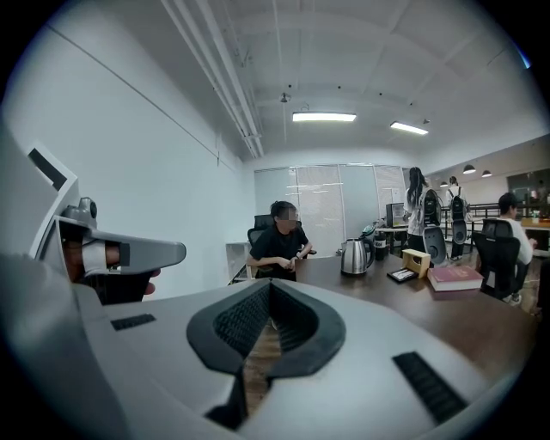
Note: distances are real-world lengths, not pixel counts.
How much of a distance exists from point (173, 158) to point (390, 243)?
3725 millimetres

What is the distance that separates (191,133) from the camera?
126.3 cm

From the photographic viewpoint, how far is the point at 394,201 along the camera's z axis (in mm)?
2906

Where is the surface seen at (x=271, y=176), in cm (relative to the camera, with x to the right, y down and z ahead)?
(-4.4, -101.7, 322.4)

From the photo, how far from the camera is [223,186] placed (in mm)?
2106

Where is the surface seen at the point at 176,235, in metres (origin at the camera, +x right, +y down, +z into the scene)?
(-0.916, 0.184, 1.055)

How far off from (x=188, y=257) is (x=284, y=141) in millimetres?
3249

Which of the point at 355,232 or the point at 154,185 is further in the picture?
the point at 355,232

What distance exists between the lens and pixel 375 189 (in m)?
2.977

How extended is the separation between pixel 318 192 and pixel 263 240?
247.9 cm

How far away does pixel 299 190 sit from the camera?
3158mm

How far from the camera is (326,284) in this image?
0.613m

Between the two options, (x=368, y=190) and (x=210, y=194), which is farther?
(x=368, y=190)

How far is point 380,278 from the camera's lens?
54.1cm

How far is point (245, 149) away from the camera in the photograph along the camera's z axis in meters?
3.259

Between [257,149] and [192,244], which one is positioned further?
[257,149]

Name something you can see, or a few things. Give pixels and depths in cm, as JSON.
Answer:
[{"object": "kettle", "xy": [352, 256], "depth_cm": 64.5}]

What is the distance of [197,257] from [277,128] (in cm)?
339.6
